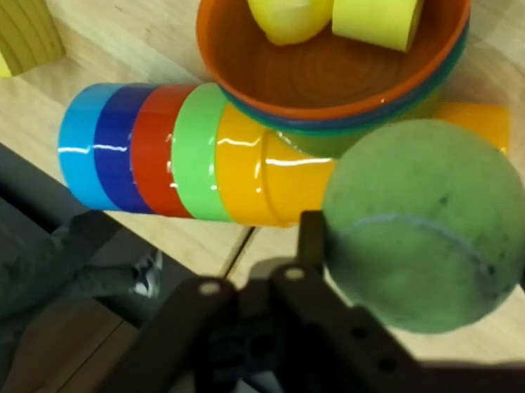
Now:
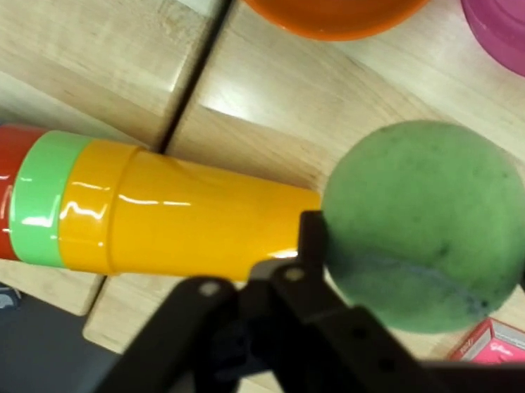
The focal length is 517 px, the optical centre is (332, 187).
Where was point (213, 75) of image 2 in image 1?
hidden
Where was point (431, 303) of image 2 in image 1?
moved
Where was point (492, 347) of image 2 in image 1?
out of view
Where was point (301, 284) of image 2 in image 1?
on the gripper
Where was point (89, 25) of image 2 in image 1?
hidden
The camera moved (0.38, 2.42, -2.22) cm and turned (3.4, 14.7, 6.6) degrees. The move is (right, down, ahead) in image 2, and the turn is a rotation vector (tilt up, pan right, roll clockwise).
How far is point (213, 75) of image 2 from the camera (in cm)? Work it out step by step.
Match in image 1: hidden, so can't triangulate
Estimated depth ≈ 33.5 cm
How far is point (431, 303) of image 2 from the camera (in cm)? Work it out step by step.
Match in image 1: it moved, so can't triangulate
Estimated depth ≈ 13.1 cm
